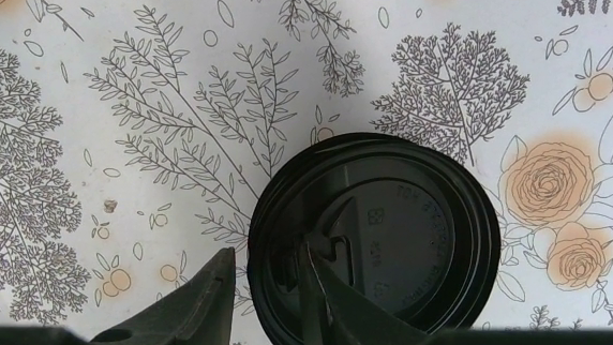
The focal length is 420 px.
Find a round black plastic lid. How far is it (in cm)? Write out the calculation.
Position in the image: (397, 216)
Edges: (247, 269), (492, 209)
Size in pixels = √((492 - 247)² + (269 - 209)²) = 252 px
Physical size ≈ 9.9 cm
Depth = focal length × physical size / size in pixels = 420 × 9.9 / 252 = 16.5 cm
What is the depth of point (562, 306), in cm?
19.9
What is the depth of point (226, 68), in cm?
17.4
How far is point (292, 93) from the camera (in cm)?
17.6
